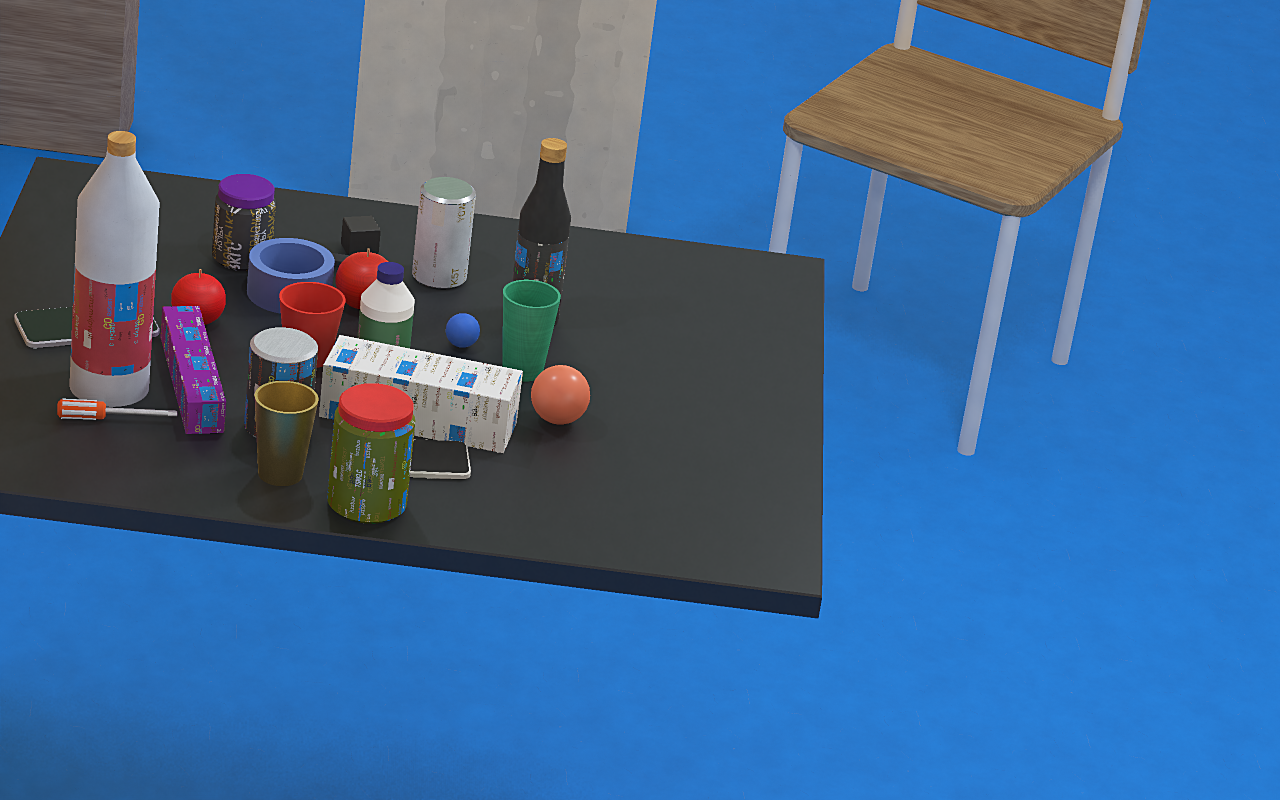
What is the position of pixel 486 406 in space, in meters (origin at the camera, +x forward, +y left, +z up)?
(3.850, 0.169, -0.007)

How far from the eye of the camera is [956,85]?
5705 millimetres

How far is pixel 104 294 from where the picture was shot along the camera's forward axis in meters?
3.79

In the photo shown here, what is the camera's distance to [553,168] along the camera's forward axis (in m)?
4.04

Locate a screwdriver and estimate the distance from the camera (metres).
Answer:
(100, 410), 3.823 metres

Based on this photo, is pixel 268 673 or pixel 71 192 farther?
pixel 268 673

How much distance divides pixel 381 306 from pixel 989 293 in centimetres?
173.7

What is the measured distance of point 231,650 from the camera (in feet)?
16.03

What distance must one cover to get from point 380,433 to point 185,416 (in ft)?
0.93

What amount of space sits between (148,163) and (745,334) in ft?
7.25

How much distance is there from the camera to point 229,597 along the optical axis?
499.9 cm

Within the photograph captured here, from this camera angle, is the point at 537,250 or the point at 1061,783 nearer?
the point at 537,250

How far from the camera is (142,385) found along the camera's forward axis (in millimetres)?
3874

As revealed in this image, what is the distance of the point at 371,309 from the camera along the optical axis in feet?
12.92

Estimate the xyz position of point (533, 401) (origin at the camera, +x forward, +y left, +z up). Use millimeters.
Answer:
(3924, 120, -2)

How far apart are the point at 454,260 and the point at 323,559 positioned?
1.06 m

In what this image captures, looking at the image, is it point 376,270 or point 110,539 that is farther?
point 110,539

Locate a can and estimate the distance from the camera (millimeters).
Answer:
[443,233], 4139 millimeters

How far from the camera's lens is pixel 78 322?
382.6cm
